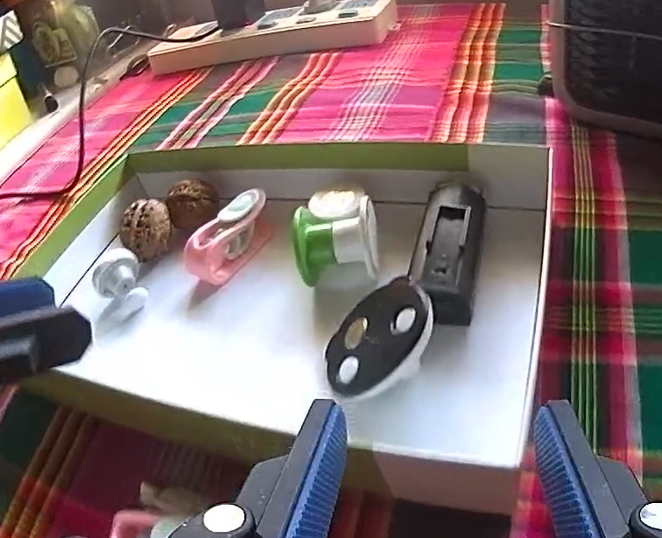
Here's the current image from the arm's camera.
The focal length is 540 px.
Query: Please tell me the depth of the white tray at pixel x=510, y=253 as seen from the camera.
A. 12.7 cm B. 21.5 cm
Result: B
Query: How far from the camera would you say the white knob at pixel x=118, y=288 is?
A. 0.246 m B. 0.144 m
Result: A
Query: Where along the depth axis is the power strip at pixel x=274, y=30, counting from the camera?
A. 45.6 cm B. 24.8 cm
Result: A
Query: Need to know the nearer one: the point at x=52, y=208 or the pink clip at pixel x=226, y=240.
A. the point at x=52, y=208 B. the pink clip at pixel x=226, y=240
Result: B
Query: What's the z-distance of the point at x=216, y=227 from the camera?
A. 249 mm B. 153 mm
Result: A
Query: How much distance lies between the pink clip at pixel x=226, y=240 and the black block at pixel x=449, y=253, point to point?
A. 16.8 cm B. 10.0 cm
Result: B
